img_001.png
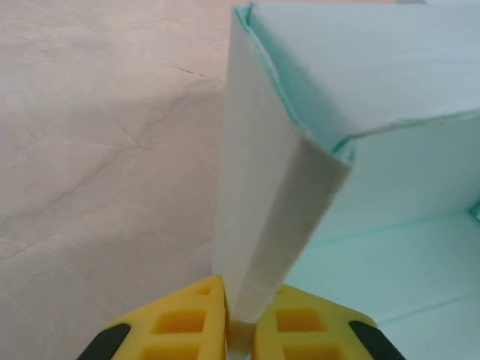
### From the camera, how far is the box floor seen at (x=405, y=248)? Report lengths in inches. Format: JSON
{"value_in": 6.0}

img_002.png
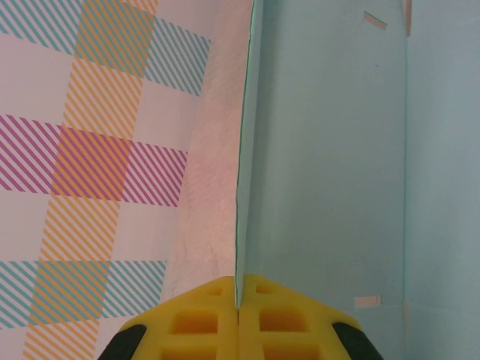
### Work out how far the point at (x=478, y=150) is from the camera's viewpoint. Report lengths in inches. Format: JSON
{"value_in": 5.9}

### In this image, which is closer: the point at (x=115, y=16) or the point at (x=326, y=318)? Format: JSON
{"value": "point at (x=326, y=318)"}

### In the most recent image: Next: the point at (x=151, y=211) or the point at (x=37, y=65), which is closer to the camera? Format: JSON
{"value": "point at (x=37, y=65)"}

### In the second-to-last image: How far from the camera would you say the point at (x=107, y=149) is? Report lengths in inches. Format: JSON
{"value_in": 6.3}

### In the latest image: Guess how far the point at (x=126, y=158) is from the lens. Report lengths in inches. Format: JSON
{"value_in": 16.2}

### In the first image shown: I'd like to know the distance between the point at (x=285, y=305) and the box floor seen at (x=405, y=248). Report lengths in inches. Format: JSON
{"value_in": 4.4}

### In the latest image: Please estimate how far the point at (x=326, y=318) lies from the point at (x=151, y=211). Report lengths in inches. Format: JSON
{"value_in": 15.9}

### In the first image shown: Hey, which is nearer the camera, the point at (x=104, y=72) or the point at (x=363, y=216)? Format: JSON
{"value": "point at (x=363, y=216)"}

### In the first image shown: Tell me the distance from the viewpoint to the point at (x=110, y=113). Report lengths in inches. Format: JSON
{"value_in": 6.8}

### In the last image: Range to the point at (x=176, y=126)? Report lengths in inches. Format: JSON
{"value_in": 17.4}

